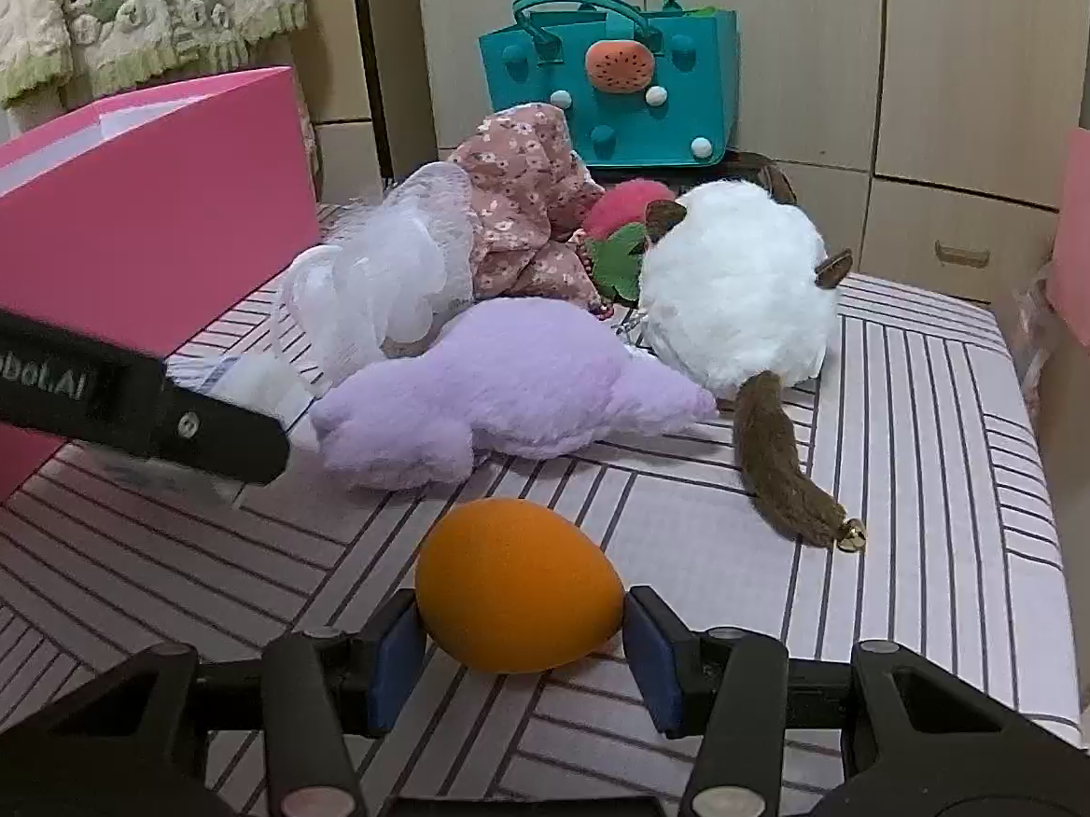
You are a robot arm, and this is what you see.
Question: Can the hand, opened 2.9 inches, get around the orange egg-shaped sponge located at column 519, row 591?
Answer: yes

Question: The lilac plush located at column 519, row 377 — how long is it?
Answer: 3.9 inches

Question: Tell me: the orange egg-shaped sponge located at column 519, row 591 or the lilac plush located at column 519, row 377, which is nearer the camera?
Answer: the orange egg-shaped sponge

